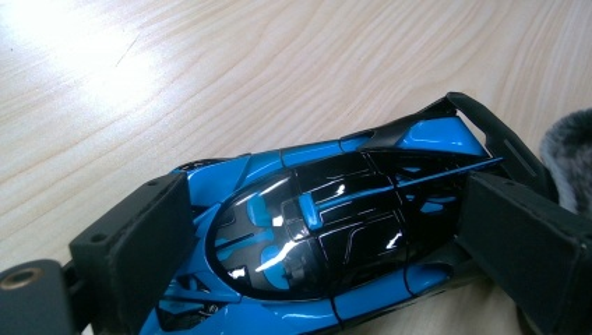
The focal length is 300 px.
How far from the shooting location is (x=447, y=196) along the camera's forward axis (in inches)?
3.85

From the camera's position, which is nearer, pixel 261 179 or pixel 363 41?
pixel 261 179

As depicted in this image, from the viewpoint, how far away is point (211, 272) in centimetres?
8.2

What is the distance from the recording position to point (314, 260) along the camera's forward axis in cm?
8.9

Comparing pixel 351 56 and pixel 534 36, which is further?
pixel 534 36

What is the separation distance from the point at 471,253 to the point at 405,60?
0.145m

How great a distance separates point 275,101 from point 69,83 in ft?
0.356

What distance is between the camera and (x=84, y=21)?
186 mm

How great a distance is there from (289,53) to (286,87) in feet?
0.099

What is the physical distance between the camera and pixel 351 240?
0.300 ft

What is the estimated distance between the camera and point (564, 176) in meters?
0.093

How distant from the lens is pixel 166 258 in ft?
0.240

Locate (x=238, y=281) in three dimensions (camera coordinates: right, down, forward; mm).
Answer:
(-17, 34, 90)

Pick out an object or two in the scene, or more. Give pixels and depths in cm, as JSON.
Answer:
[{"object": "blue toy car", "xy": [328, 231], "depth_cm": 9.2}]

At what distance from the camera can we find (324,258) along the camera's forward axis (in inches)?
3.52

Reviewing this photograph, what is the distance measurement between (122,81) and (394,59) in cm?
16.1

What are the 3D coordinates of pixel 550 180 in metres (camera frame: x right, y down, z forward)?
(0.080, 0.004, 0.095)

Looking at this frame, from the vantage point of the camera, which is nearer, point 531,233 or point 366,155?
point 531,233
